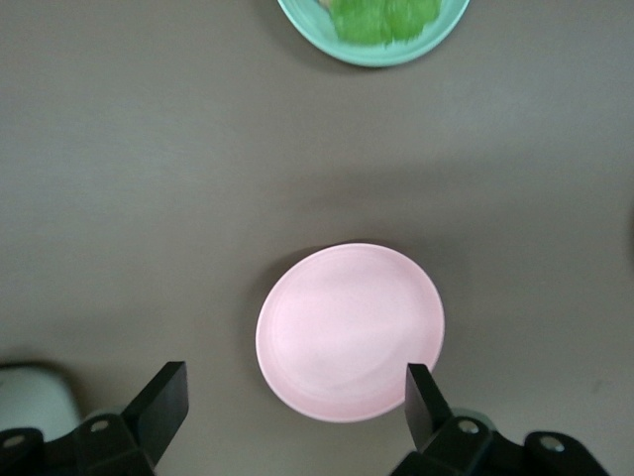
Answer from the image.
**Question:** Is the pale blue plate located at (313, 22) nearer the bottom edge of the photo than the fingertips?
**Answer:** no

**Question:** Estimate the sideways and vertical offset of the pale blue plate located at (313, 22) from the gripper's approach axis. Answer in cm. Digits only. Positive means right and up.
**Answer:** [0.4, 23.9]

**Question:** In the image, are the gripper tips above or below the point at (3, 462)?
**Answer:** above

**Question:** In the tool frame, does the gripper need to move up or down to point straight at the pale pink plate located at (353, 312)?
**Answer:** down

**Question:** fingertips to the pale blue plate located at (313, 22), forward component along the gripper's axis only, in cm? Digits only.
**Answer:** 19.3

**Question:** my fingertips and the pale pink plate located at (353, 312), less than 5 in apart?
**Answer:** no

